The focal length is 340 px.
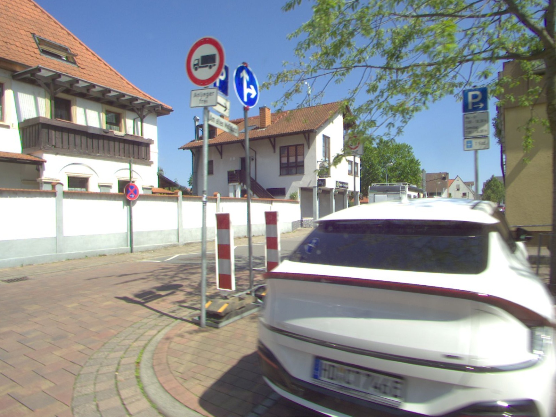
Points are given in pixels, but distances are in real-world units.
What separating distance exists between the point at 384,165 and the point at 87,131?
48.9 metres

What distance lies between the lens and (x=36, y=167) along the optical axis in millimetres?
13747

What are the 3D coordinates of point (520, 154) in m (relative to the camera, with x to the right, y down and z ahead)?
(7.56, -1.63, 10.31)

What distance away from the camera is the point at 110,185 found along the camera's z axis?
14671mm

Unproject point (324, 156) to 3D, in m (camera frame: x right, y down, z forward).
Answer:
(3.70, -3.92, 26.77)

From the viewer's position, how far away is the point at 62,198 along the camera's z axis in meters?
10.6

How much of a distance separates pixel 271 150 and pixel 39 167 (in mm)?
16519

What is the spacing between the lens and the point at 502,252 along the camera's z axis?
1.94m

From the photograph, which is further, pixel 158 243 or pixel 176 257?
pixel 158 243

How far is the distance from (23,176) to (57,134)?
218 cm

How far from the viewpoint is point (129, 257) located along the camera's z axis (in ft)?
37.8

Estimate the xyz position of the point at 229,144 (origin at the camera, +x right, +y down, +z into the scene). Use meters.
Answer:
(-3.97, -5.10, 28.55)

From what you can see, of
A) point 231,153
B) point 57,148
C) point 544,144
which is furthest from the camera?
point 231,153

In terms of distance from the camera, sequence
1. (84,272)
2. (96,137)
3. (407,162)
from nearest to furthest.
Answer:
(84,272), (96,137), (407,162)

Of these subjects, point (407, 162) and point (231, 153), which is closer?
point (231, 153)

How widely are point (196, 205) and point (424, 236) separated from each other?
13.8m

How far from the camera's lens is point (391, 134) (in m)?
6.46

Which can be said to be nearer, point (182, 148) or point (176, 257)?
point (176, 257)

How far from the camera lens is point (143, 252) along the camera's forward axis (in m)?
12.5

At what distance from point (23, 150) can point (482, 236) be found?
16.0 metres

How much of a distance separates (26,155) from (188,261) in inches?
307

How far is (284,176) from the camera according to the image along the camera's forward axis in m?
26.7

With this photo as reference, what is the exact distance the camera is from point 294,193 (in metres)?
26.0
